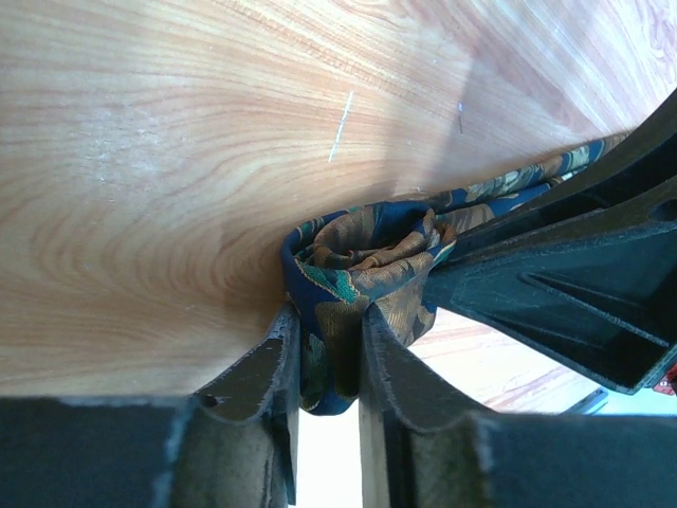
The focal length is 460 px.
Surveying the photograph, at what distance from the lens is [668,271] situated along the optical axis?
0.145 metres

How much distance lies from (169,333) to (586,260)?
0.131 metres

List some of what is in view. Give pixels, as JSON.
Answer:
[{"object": "small roll", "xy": [361, 249]}]

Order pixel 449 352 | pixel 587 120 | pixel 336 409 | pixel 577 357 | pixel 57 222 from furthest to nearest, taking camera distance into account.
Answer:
pixel 587 120 > pixel 449 352 > pixel 577 357 > pixel 336 409 > pixel 57 222

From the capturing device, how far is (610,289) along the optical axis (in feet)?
0.502

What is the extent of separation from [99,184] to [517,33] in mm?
193

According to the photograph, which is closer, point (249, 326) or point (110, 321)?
point (110, 321)

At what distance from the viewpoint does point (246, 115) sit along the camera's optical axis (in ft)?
0.405

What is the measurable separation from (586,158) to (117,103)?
303 mm

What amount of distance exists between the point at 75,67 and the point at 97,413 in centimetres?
8.5

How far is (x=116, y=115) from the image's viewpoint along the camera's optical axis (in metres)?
0.100

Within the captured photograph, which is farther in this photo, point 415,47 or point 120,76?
point 415,47

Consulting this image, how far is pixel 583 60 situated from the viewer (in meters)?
0.270

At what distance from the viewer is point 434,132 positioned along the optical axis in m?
0.185

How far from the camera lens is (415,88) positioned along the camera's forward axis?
0.555ft

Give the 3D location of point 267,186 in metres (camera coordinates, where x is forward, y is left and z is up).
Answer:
(0.135, 0.021, 0.020)

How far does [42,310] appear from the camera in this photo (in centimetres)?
10.1

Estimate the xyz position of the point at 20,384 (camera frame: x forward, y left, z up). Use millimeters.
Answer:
(102, 72, -30)
